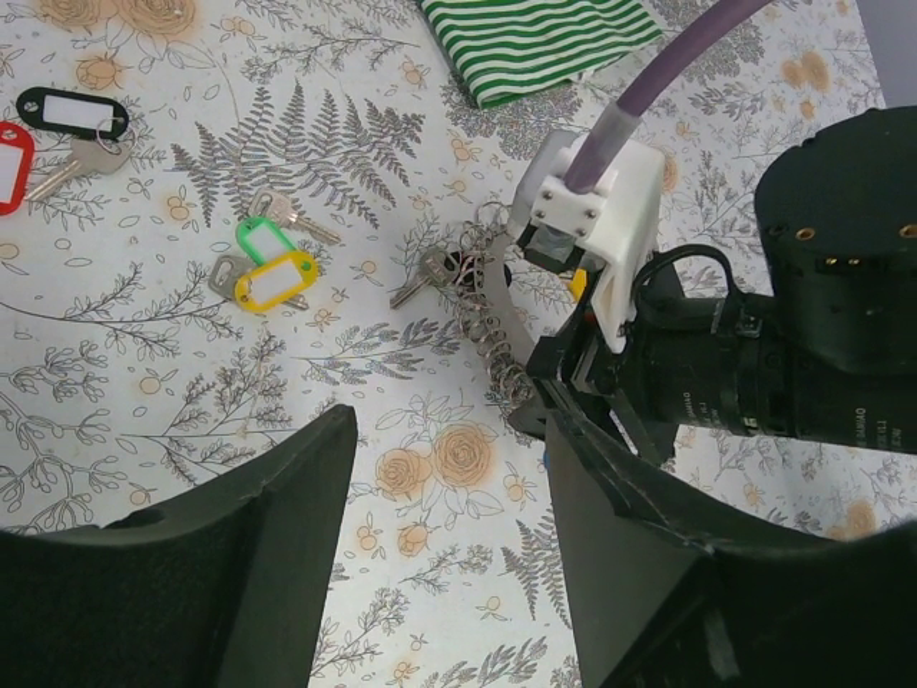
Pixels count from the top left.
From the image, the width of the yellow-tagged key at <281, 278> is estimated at 23 mm.
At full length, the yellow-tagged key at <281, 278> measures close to 47 mm.
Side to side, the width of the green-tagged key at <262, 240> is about 23 mm.
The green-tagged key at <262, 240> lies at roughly 308 mm from the camera.
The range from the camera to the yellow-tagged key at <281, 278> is 307 mm.
